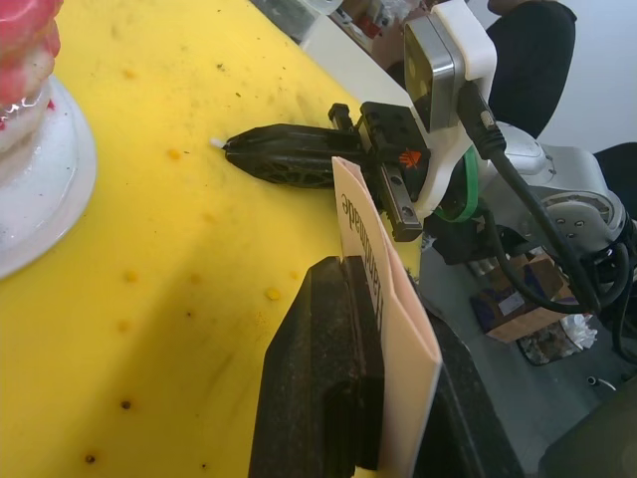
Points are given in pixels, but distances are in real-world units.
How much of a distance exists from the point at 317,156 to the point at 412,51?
2.57 inches

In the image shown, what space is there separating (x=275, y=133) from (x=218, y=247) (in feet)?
0.234

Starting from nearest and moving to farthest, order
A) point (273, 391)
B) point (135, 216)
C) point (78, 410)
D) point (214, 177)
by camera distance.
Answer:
point (273, 391) < point (78, 410) < point (135, 216) < point (214, 177)

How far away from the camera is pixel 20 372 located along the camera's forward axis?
0.096 metres

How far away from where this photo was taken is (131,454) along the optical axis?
0.329 ft

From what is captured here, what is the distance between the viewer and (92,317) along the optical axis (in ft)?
0.371

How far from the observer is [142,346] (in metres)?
0.117

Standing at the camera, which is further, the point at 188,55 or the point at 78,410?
the point at 188,55

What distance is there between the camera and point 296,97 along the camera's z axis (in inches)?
10.94

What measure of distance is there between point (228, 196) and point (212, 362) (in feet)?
0.256

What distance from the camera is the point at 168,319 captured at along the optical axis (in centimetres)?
12.7

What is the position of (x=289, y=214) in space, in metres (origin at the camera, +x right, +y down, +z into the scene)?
(-0.015, -0.013, 0.196)

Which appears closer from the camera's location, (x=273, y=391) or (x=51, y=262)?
(x=273, y=391)

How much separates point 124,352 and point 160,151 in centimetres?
9.0

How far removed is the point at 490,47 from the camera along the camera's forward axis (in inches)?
6.03

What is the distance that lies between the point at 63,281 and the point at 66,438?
44 mm

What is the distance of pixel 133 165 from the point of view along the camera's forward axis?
0.506 feet

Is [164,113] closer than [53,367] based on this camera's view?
No

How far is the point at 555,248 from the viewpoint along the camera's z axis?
172 mm

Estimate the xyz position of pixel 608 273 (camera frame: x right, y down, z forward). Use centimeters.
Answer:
(18.4, 2.1, 24.8)

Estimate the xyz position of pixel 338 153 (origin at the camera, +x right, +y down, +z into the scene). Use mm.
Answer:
(10, -45, 207)

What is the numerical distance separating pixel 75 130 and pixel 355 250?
11.1 cm

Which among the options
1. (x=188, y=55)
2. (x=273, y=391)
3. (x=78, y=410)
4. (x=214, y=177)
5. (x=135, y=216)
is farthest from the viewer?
(x=188, y=55)
